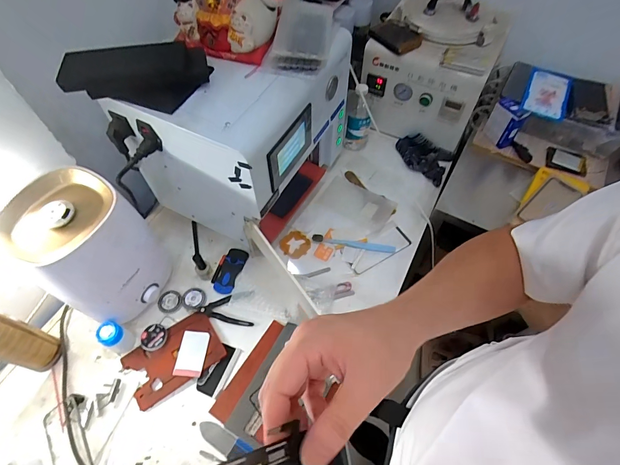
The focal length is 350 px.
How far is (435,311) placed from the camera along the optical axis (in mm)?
276

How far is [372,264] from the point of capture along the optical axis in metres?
0.750

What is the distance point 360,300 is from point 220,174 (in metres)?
0.369

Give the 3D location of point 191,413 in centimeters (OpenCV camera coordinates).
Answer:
(-20.6, 31.6, 60.6)

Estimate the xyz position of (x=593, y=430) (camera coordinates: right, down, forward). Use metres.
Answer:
(0.175, 0.122, 0.215)

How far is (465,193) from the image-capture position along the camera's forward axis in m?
0.792

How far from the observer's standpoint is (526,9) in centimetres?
77.0

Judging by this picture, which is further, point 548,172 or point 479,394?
point 548,172

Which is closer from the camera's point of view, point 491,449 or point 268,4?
point 491,449

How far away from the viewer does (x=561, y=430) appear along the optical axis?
23.5cm

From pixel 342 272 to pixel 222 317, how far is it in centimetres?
26.2

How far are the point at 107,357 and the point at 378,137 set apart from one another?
0.819 metres

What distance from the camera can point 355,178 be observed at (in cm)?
86.8

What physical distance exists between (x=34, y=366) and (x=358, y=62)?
0.916m

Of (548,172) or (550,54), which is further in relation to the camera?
(550,54)

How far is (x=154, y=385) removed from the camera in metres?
0.626

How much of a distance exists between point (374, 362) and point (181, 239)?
658 millimetres

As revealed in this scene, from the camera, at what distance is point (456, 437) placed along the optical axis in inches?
11.98

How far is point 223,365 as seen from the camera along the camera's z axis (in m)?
0.649

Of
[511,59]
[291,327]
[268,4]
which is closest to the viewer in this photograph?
[268,4]

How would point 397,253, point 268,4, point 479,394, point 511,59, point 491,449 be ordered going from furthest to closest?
point 511,59 > point 397,253 > point 268,4 > point 479,394 > point 491,449

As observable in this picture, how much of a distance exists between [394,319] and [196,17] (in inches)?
23.53

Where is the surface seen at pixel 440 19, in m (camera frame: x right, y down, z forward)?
(0.289, -0.471, 0.771)
